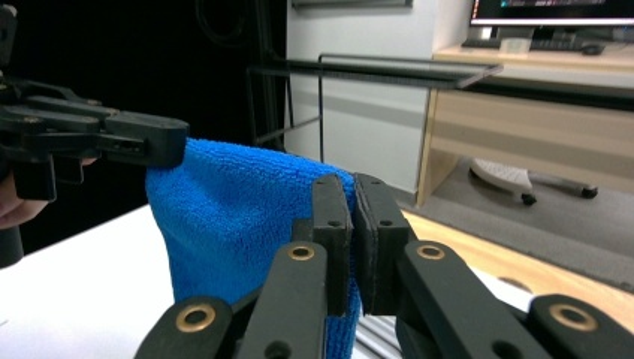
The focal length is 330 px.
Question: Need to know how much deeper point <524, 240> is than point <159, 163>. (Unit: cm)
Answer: 122.7 centimetres.

